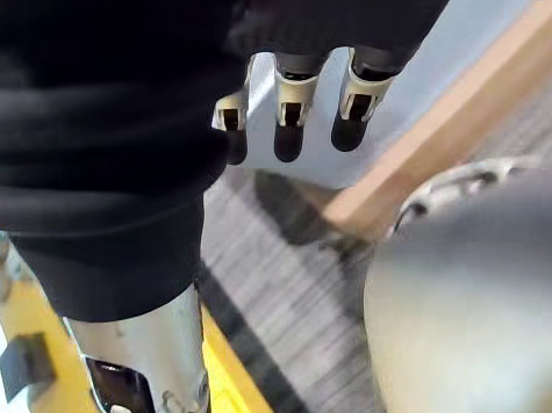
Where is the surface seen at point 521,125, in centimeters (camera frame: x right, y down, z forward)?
(35.9, -11.7, 58.1)

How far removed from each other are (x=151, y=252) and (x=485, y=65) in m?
0.463

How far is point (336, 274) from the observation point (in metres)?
0.647

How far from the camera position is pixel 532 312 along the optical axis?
0.329ft

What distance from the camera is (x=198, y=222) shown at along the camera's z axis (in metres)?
0.064

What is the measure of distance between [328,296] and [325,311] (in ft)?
0.091

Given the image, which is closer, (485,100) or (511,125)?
(485,100)

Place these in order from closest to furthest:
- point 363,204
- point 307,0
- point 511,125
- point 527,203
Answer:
point 307,0, point 527,203, point 363,204, point 511,125

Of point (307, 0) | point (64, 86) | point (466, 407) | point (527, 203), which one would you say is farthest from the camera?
point (527, 203)

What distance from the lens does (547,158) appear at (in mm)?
558

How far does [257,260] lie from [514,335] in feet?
2.081

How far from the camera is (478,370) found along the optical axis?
0.332ft

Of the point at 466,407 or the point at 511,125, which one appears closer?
the point at 466,407

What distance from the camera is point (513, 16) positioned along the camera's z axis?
1.280 feet

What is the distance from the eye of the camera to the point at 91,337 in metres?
0.059

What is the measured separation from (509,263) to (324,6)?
3.56 inches

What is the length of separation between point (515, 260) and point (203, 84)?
10.5 centimetres

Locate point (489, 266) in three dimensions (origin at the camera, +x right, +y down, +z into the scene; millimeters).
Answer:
(65, 19, 115)

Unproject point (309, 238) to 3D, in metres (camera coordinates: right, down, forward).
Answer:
(0.063, 0.062, 0.683)

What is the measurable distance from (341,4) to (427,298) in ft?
0.313

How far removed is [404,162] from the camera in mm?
449

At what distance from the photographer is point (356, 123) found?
172mm

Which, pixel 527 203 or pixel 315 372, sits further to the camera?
pixel 315 372
